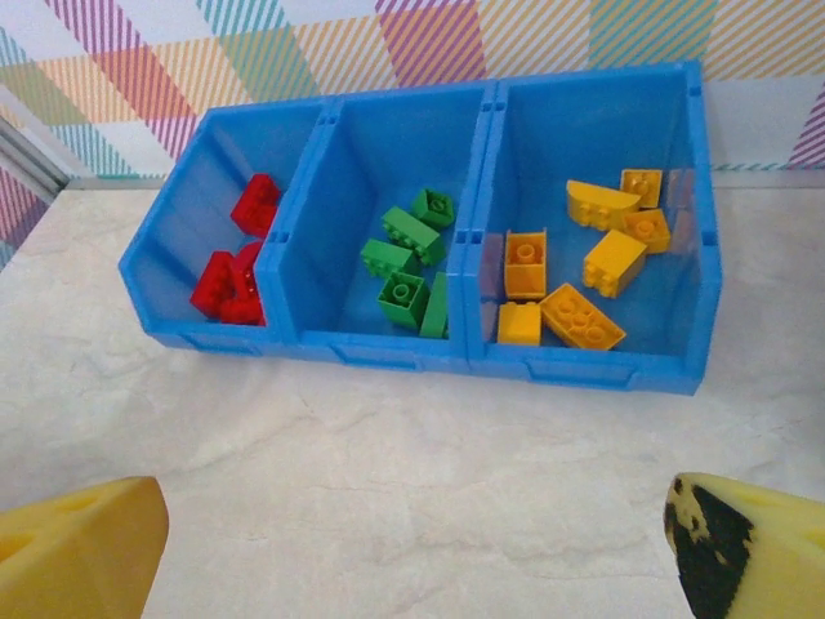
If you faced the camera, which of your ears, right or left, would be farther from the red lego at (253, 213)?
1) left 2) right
1
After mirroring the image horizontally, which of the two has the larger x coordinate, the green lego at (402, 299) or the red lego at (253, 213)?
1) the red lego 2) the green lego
1
